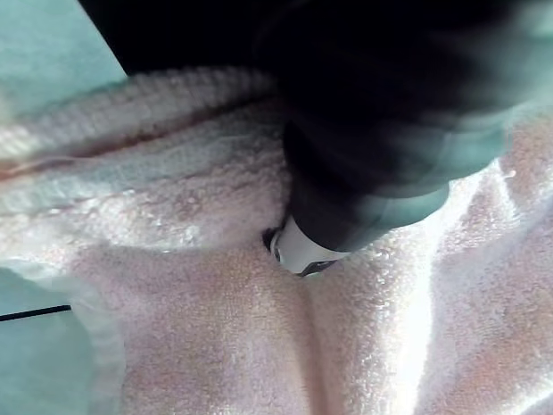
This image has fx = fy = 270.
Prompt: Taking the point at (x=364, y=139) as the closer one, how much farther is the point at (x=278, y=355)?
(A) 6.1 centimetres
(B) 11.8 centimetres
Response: (A)

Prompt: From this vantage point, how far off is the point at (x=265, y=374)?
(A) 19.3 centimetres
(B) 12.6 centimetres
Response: (B)

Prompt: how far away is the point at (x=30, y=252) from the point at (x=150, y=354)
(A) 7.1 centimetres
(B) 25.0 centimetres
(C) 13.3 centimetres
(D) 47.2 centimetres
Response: (A)

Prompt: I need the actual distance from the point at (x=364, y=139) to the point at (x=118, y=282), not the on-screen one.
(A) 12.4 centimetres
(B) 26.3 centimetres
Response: (A)

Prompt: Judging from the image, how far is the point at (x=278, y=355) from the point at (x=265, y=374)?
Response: 1.1 centimetres

